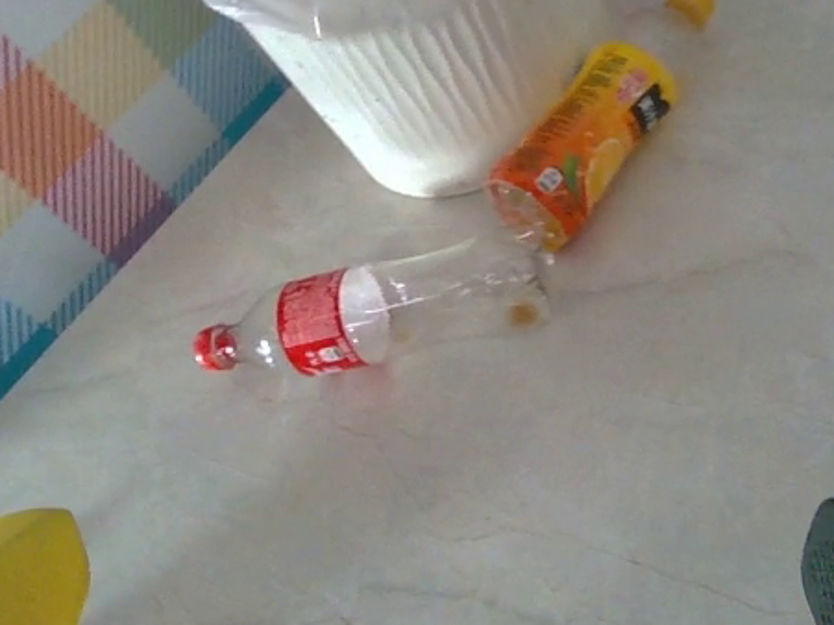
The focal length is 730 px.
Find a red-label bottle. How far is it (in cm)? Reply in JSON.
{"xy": [333, 320], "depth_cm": 42.1}
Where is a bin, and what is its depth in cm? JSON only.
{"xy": [461, 63], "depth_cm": 43.2}
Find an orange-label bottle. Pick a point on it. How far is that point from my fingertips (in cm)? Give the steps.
Where the fingertips would meet: pixel (444, 542), depth ≈ 9.3 cm
Orange-label bottle: pixel (590, 156), depth ≈ 42.3 cm
Ahead = object depth − fingertip depth = 42.3 − 9.3 = 33.0 cm
Right of the fingertips ≈ 9.0 cm
Down from the fingertips ≈ -10.1 cm
Distance = √(ahead² + right² + down²) = √(33.0² + 9.0² + (-10.1)²) = 35.7 cm
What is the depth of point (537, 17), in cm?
43.6
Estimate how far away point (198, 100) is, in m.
0.75
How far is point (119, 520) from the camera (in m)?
0.48
